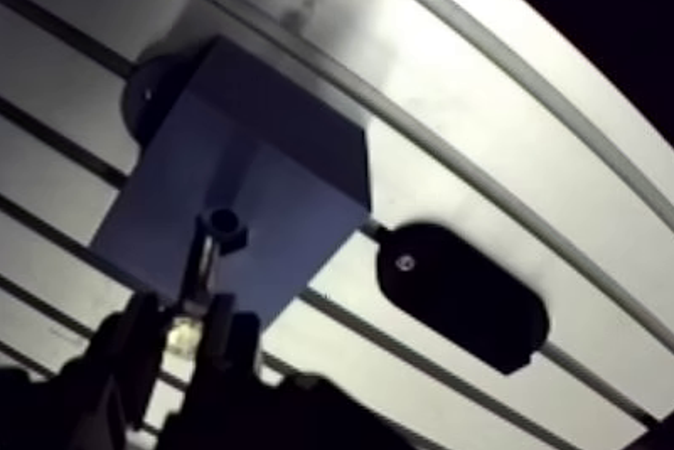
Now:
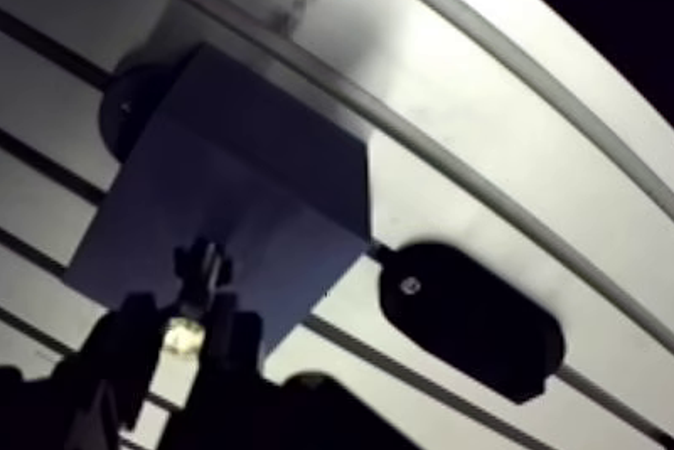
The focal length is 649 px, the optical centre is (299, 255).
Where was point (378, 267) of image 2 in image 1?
[375, 245]
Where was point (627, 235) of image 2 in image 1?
[606, 220]
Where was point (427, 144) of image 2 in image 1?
[421, 132]
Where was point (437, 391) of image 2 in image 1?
[428, 367]
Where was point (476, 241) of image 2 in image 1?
[466, 223]
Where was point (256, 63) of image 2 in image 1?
[269, 55]
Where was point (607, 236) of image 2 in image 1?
[587, 221]
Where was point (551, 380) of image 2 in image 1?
[535, 355]
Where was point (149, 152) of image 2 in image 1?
[176, 131]
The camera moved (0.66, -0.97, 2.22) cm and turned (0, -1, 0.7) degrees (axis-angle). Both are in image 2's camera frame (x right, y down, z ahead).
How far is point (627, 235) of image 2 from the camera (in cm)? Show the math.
Same point in image 1: (606, 220)
Lens distortion: too large to triangulate
Depth by eye ≈ 26.1 cm
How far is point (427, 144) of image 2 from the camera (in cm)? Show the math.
Same point in image 1: (421, 132)
Lens distortion: small
With the camera's turn undone = (421, 132) rotated by (0, 1, -0.7) degrees = (431, 130)
Parallax in y = 130 − 144 = -14 px
Pixels from centre = 130 − 255 = -125 px
Depth = (focal length × move down − pixels from centre × move ahead) ÷ parallax = (649 × (-0.97) − (-125) × 2.22) ÷ (-14) = (-629.53 − (-277.5)) ÷ (-14) = -352.03 ÷ (-14) = 25.1 cm
